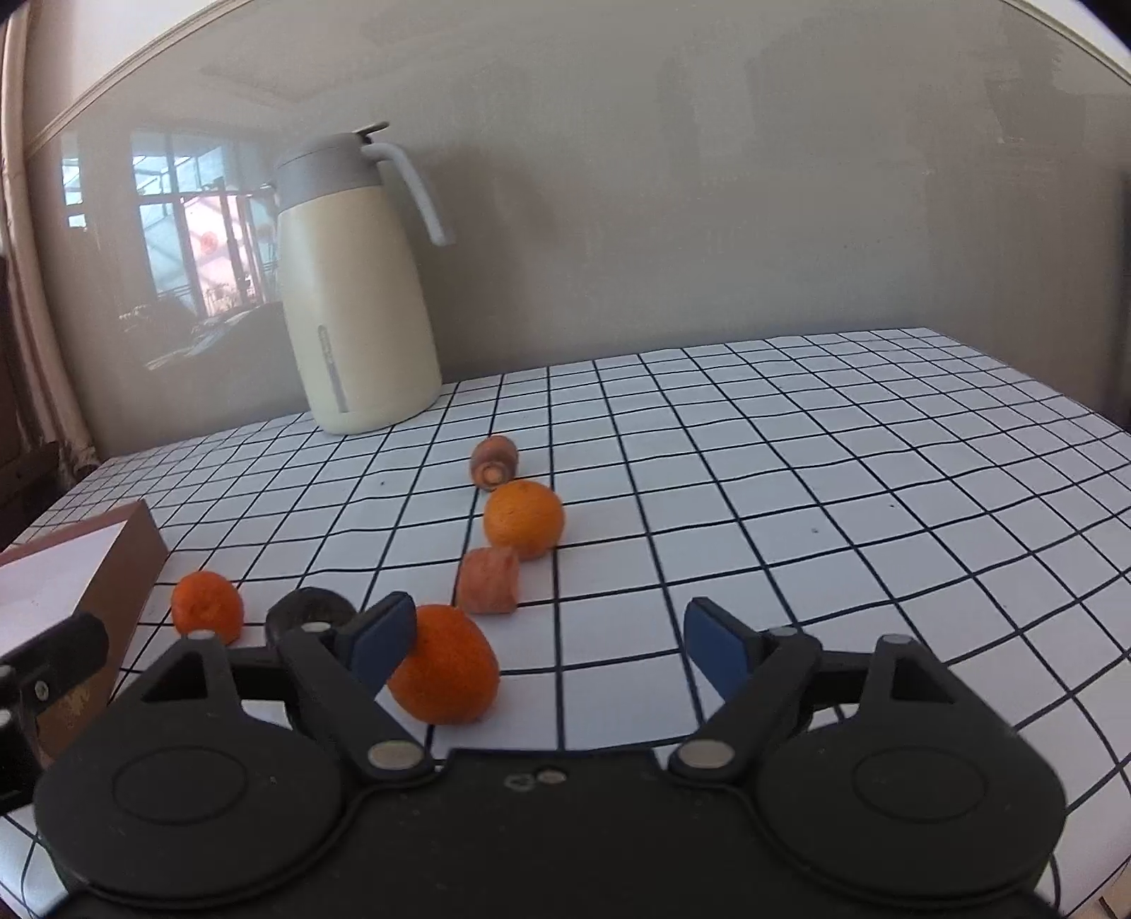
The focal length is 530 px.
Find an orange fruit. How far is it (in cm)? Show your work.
Pixel: (524, 514)
Edges: (488, 499), (560, 537)
Size in pixels = √((560 - 488)² + (537 - 499)²) = 81 px
Physical size ≈ 3.8 cm
Distance from the camera = focal length × physical size / size in pixels = 530 × 3.8 / 81 = 24.9 cm
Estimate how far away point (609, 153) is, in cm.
46.6
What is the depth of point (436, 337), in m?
0.552
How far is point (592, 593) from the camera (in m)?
0.228
